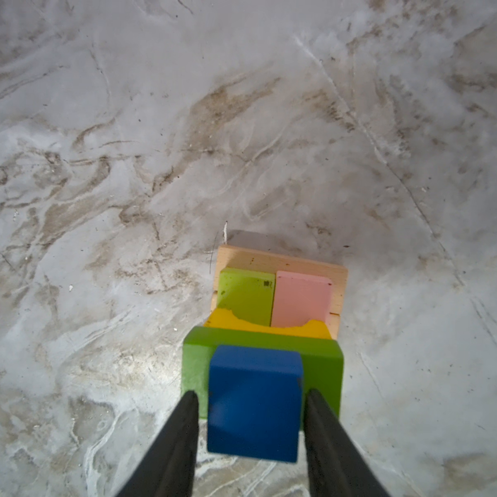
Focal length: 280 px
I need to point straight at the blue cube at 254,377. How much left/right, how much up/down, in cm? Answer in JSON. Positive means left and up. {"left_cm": -0.2, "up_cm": 1.5}
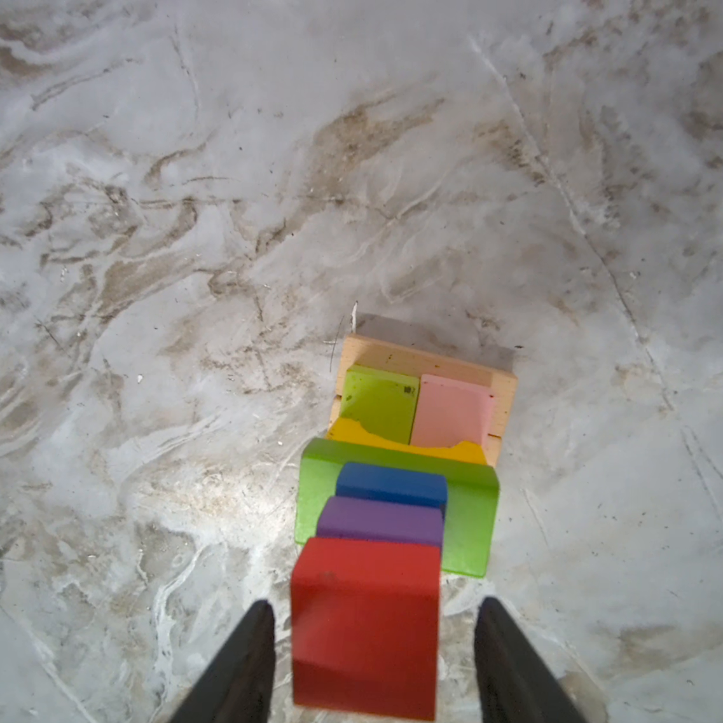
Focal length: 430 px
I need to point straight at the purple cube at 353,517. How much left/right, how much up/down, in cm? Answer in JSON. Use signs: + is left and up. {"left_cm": 0.4, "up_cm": 1.3}
